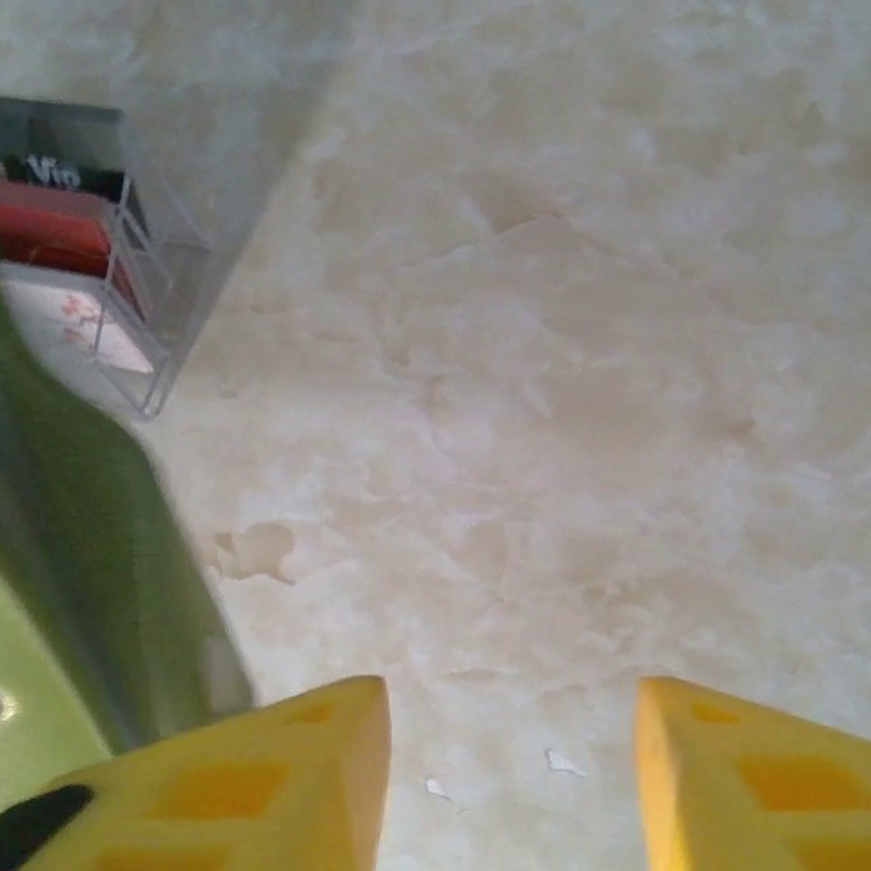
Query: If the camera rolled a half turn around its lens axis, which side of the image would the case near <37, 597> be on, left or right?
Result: right
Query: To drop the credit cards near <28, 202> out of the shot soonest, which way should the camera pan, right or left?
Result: right
